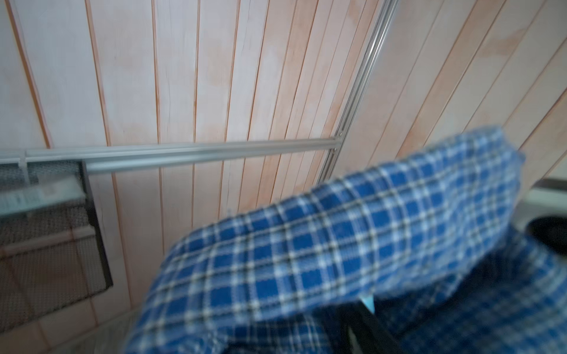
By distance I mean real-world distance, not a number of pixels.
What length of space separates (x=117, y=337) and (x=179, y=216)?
0.262m

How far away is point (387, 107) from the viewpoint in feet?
2.204

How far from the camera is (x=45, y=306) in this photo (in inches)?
9.04

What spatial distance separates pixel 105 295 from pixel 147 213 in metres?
0.196

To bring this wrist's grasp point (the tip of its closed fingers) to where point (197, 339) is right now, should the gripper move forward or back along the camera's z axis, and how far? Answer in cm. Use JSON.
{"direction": "back", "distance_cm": 3.0}

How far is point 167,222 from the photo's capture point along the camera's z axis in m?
0.461

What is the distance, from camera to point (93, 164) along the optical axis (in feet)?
0.972

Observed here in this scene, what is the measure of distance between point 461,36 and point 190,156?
0.744 metres

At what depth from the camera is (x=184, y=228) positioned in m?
0.503

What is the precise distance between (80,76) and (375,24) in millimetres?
752

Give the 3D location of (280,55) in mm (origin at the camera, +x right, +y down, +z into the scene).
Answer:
(5, -278, 467)

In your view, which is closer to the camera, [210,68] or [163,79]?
[163,79]

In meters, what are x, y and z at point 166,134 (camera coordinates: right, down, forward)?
(-0.213, -0.084, 0.380)

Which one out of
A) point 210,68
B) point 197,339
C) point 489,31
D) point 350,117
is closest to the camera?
point 197,339

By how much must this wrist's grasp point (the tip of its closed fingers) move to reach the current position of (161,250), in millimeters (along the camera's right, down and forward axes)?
(-282, 104, 388)

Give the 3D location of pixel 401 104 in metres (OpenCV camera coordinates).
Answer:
(0.400, -0.234, 0.643)

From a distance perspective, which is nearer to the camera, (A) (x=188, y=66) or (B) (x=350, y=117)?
(A) (x=188, y=66)

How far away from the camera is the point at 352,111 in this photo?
727 millimetres

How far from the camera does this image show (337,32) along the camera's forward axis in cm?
54.6

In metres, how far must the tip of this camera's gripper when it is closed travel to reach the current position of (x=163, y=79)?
0.377

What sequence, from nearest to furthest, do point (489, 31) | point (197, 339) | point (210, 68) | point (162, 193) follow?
point (197, 339) → point (210, 68) → point (162, 193) → point (489, 31)

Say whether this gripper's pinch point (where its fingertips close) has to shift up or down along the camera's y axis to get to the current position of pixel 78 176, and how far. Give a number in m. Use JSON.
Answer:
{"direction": "up", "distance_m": 0.057}

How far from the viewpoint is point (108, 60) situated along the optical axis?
283 millimetres

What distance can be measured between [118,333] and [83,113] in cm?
43.2

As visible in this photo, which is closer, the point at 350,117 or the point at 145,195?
the point at 145,195

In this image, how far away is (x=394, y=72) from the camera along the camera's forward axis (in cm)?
63.9

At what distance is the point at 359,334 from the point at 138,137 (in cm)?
41.0
